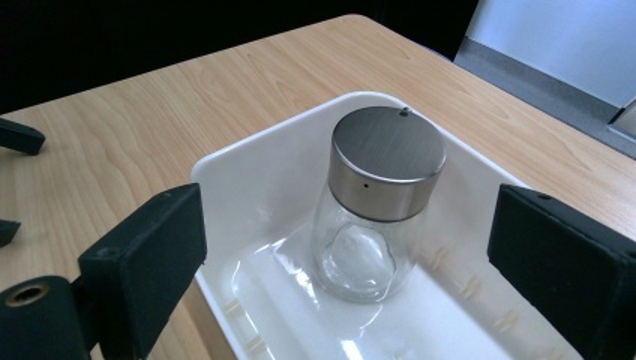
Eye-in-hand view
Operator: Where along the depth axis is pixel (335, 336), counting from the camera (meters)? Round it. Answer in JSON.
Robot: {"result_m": 0.19}
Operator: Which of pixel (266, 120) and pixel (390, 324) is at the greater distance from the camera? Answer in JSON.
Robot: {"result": "pixel (266, 120)"}
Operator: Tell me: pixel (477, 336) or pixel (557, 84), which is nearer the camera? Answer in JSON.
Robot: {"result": "pixel (477, 336)"}
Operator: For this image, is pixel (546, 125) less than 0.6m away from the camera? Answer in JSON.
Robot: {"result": true}
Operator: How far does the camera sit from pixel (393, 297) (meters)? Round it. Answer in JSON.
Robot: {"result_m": 0.20}
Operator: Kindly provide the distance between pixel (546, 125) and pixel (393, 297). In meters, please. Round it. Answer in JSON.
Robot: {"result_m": 0.26}
